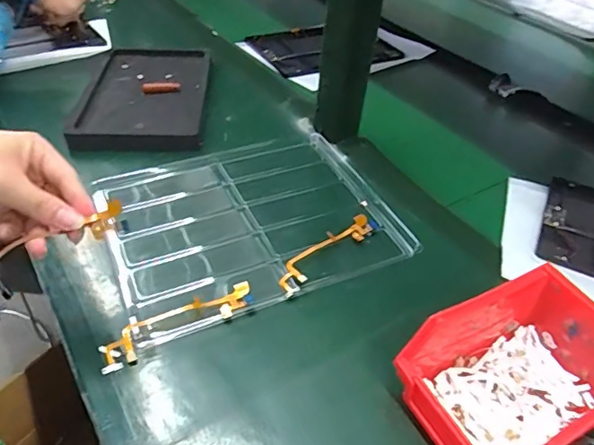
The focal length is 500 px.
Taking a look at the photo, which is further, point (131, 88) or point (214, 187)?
point (131, 88)

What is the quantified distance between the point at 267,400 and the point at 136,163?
0.320 metres

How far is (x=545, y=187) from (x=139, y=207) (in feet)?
1.549

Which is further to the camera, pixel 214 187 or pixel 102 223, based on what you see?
pixel 214 187

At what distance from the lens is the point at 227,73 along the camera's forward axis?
781mm

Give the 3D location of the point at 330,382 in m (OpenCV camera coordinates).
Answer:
(0.026, 0.123, 0.383)

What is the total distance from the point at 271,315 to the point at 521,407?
20.3cm

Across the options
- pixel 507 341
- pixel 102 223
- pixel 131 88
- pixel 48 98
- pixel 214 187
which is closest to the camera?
pixel 102 223

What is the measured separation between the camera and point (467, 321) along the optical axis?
0.357m

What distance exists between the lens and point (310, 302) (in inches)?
17.13

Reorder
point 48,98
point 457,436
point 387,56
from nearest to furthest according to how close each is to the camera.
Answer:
point 457,436, point 48,98, point 387,56

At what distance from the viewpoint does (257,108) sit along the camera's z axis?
26.93 inches

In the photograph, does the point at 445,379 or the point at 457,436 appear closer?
the point at 457,436

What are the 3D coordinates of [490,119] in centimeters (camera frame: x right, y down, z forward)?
(31.1, -16.5, 80.3)

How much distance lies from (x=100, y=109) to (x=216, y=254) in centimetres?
30.0

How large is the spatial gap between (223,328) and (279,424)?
9.4cm

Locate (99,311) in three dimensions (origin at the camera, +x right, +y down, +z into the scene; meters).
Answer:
(-0.165, 0.075, 0.418)

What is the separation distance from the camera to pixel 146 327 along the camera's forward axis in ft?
1.318

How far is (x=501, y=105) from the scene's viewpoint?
31.96 inches

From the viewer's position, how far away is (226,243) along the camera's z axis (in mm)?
482

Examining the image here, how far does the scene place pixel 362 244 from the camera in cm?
49.3

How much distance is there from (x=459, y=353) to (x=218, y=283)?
209mm

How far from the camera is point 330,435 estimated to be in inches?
13.77
